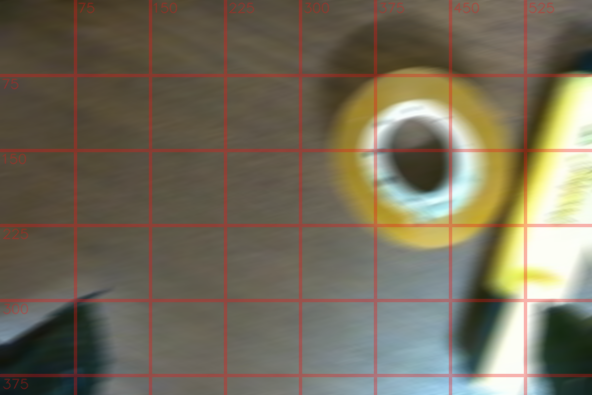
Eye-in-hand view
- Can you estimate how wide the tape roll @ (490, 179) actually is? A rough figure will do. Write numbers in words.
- Six centimetres.
